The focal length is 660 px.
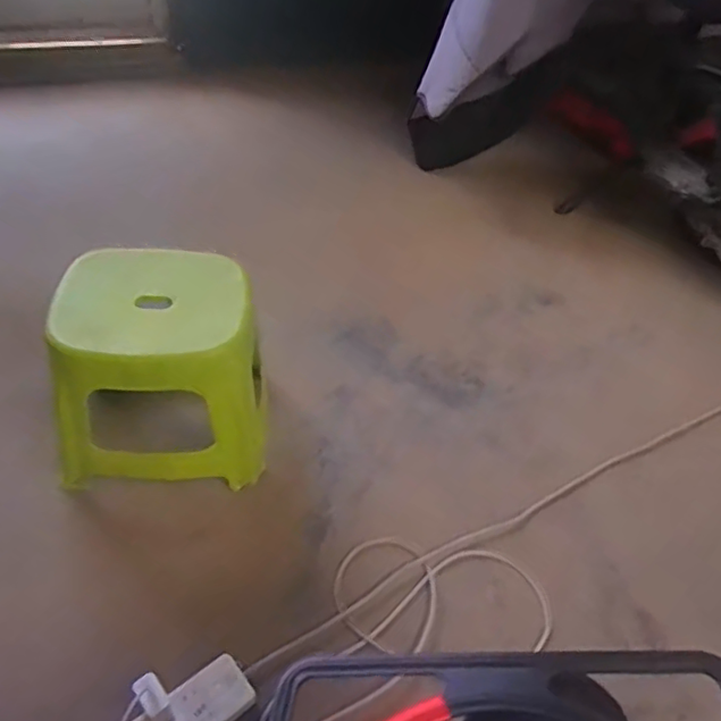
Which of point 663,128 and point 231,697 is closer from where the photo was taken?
point 231,697

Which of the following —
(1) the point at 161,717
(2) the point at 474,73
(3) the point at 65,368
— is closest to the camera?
(1) the point at 161,717

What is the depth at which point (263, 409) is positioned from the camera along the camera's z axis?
1.351 metres

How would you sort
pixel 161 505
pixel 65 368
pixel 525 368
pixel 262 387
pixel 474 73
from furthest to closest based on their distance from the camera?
pixel 474 73 → pixel 525 368 → pixel 262 387 → pixel 161 505 → pixel 65 368

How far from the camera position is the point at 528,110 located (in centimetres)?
218.4

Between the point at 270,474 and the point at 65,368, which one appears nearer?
the point at 65,368

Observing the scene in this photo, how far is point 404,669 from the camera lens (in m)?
0.502

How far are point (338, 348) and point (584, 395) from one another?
0.567 m

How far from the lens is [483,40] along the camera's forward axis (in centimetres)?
169.0

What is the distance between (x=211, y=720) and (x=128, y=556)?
0.288 meters

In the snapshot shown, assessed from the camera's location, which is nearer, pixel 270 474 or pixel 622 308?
pixel 270 474

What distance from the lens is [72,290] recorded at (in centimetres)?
112.0

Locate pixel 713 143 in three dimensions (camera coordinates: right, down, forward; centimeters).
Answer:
(91.3, -56.1, 168.4)

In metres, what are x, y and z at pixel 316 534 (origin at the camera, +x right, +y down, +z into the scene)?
(-0.077, 0.302, 1.142)

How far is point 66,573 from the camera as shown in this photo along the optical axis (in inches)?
39.88

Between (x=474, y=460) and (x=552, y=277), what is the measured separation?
68.7cm

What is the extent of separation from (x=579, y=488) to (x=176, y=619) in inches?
29.96

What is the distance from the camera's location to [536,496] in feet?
4.002

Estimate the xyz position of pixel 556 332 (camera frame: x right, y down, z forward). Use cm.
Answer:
(48.1, -6.9, 160.0)

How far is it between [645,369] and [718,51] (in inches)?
31.72

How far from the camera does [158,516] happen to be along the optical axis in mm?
1089

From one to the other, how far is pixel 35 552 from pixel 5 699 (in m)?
0.202

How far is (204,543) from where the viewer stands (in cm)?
109.6
